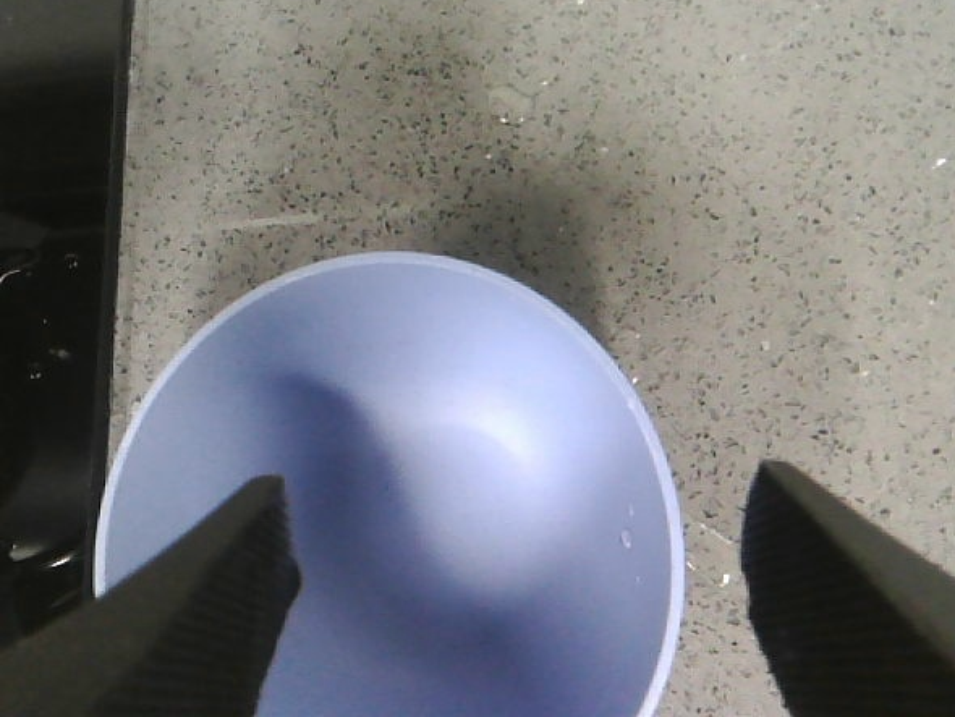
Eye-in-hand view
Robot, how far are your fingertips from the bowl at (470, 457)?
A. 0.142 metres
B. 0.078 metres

A.

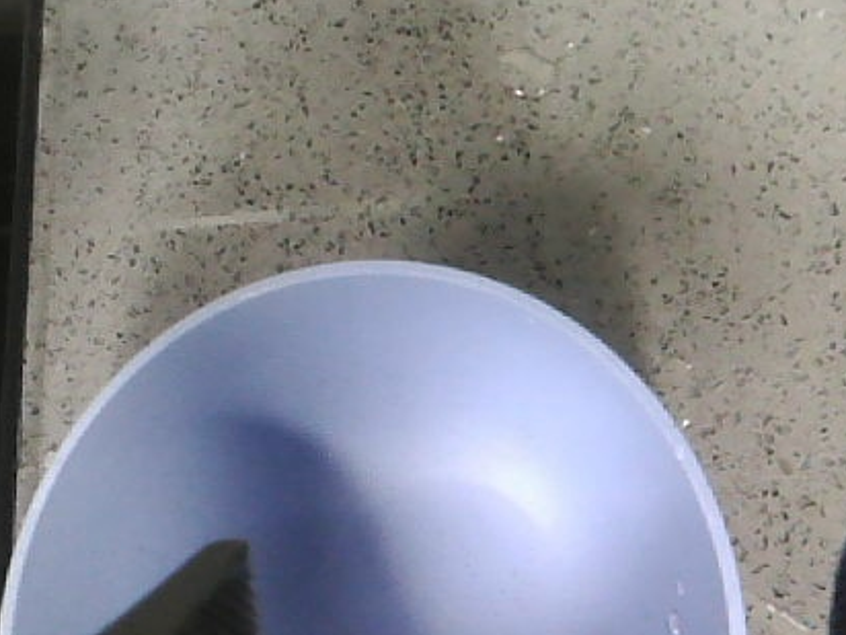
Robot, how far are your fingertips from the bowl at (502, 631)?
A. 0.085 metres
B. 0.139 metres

B.

